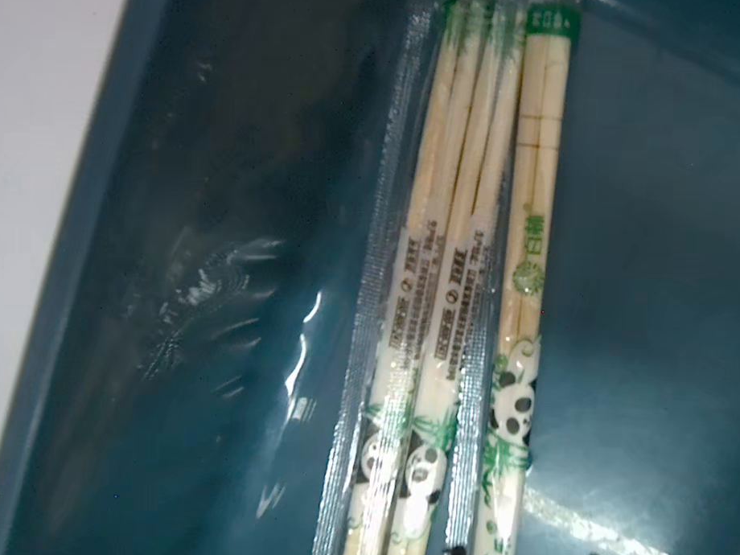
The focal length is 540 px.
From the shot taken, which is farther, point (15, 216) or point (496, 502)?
point (15, 216)

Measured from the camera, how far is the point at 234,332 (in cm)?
14.0

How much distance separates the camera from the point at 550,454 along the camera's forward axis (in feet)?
0.449

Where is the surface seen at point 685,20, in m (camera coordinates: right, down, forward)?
(0.070, -0.055, 0.108)

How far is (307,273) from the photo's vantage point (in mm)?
151

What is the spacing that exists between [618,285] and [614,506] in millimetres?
57

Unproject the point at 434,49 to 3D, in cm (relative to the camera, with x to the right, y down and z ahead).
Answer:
(1.6, -5.1, 13.0)

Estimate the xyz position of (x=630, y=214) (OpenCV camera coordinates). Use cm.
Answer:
(6.3, -1.5, 12.0)

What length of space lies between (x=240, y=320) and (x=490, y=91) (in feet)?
0.253

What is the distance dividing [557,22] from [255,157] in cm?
6.9

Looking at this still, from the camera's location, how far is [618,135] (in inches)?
4.69

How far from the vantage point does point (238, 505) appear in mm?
167

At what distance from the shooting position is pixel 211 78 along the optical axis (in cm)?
9.4

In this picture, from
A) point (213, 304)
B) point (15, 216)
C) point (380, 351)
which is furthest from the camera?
point (15, 216)

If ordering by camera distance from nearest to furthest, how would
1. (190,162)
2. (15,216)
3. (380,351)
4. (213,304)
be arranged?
(190,162) < (213,304) < (380,351) < (15,216)

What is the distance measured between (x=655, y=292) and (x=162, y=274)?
105 millimetres

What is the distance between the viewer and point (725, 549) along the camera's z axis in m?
0.123

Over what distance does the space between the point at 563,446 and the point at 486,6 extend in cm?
10.4

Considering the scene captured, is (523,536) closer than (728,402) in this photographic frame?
No

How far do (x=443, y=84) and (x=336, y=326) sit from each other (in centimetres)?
6.5

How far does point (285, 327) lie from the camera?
15.4 centimetres

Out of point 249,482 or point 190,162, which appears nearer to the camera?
point 190,162

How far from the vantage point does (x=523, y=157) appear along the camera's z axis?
0.122 m
